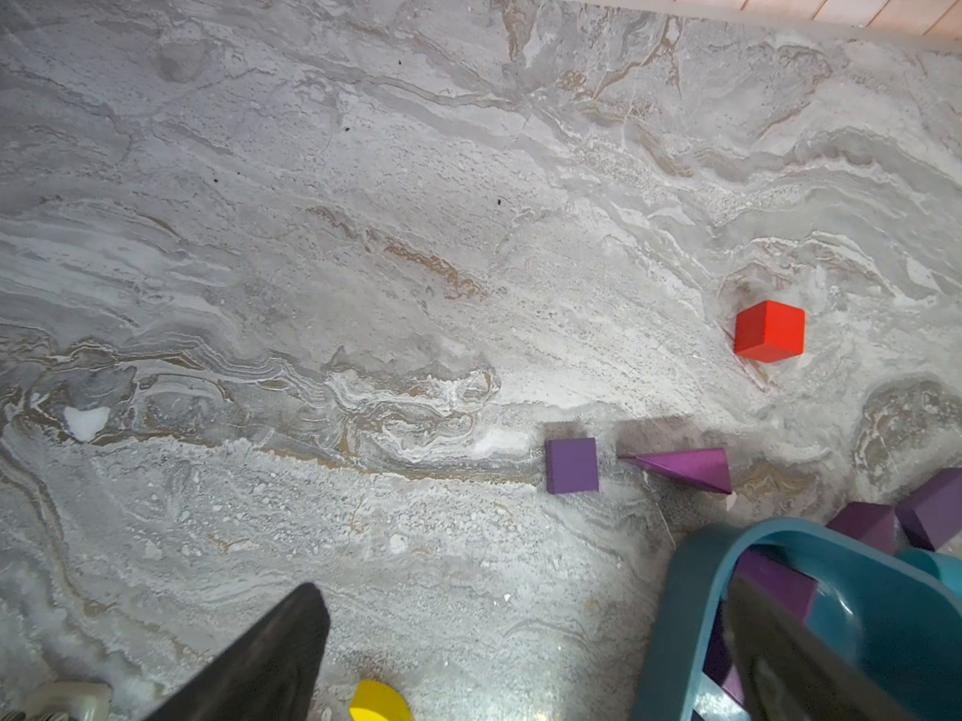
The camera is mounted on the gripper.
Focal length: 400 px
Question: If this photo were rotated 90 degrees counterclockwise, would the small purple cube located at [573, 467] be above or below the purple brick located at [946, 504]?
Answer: Below.

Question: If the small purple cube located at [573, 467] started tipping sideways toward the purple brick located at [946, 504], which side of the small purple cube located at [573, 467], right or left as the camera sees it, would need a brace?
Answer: Right.

